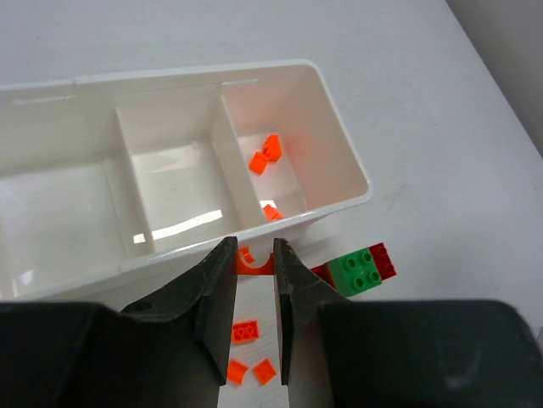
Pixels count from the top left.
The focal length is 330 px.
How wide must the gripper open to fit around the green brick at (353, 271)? 1.4 in
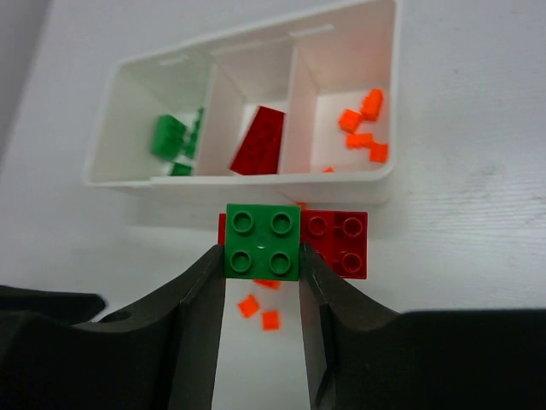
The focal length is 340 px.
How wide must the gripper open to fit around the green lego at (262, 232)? 1.2 in
